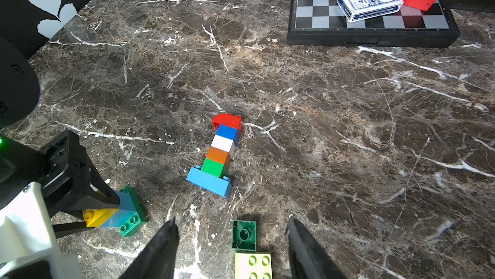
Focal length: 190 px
How far off are the gripper fingertips from the dark green brick at (x=244, y=234)? Report lengths in mm. Return JSON.
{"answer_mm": 183}
With 90 mm more along my pointing direction, would I still be short of the cream brick at (x=253, y=267)? Return JSON.
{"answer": false}
What lateral offset do the fingertips have to make up to be aligned with the cream brick at (x=253, y=267)? Report lengths in mm. Return JSON. Positive means left.
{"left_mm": -28}
